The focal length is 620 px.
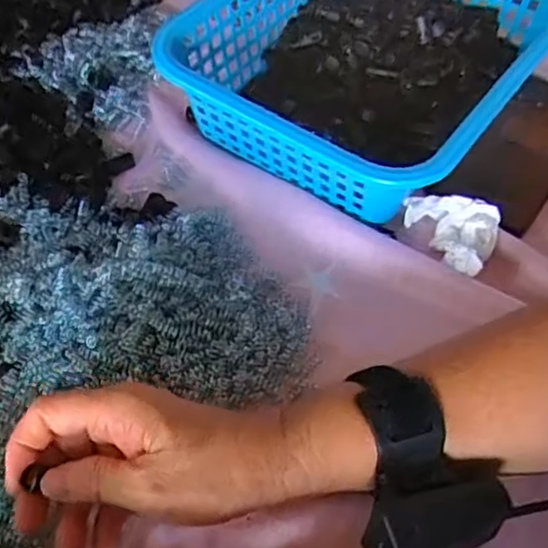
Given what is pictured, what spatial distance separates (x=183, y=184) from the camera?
0.463m

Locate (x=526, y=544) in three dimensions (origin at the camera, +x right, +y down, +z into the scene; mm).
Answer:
(129, 139, 314)

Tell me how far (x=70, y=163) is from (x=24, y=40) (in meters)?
0.121

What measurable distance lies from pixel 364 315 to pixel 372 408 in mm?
117

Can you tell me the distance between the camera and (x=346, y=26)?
51.4 centimetres

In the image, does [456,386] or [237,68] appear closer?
[456,386]

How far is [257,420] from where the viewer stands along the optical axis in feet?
0.952

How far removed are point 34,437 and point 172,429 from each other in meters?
0.068

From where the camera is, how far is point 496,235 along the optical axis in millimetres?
427

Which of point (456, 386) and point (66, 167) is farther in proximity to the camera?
point (66, 167)

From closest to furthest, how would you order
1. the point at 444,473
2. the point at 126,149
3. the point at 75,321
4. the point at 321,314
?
the point at 444,473
the point at 75,321
the point at 321,314
the point at 126,149

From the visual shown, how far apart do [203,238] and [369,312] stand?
0.394 feet

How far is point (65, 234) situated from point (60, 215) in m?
0.016

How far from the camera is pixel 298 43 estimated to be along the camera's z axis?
1.702 ft

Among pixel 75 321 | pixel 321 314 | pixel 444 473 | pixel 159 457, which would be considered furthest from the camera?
pixel 321 314

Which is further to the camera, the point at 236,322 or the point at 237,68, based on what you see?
the point at 237,68

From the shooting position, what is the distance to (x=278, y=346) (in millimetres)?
378

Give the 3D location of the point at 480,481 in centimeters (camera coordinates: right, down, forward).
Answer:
(10.3, 10.4, 31.0)

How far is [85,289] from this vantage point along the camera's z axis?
370 mm

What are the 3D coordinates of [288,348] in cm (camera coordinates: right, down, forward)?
(0.8, 4.6, 38.0)

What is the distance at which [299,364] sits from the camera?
0.378m

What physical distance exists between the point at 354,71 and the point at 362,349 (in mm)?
225

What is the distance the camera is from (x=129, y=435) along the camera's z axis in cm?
27.6
